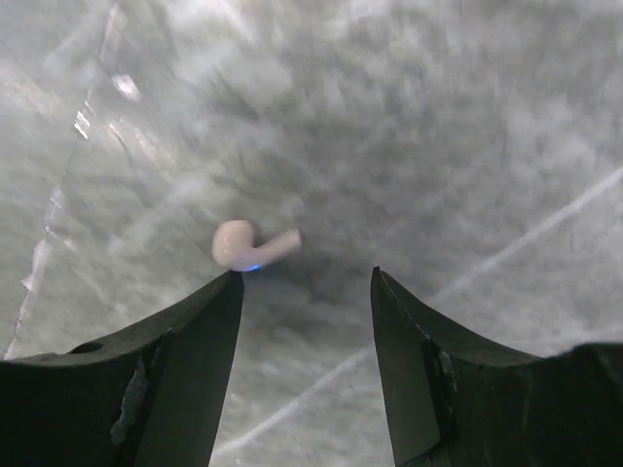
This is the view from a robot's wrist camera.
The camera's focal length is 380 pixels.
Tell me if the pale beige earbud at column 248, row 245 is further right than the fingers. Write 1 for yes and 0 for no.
0
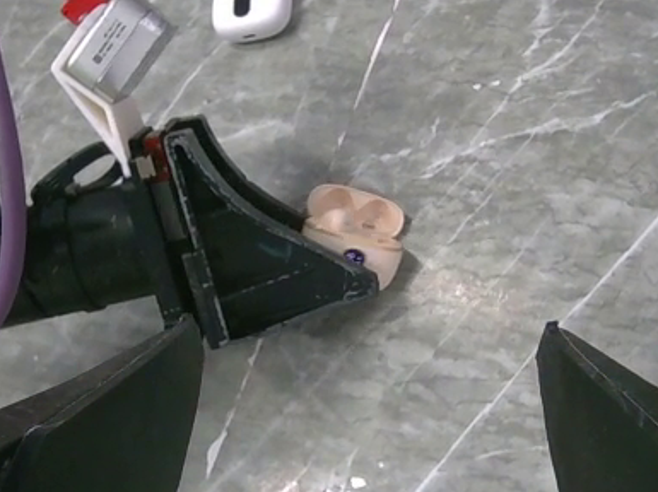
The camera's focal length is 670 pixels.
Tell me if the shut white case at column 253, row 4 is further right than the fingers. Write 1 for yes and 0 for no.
0
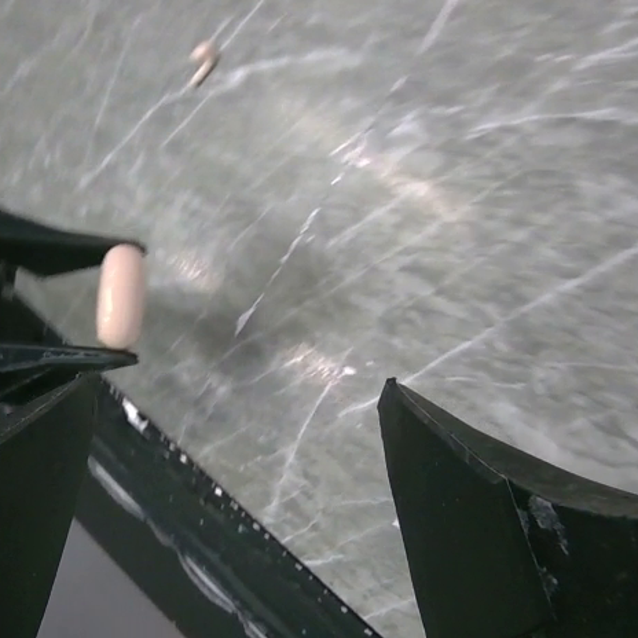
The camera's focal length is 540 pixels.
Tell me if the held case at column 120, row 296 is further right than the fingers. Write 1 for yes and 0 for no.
0
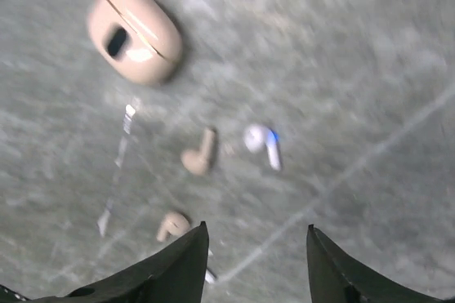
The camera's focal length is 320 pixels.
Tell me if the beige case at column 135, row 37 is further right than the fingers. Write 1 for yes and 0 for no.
0
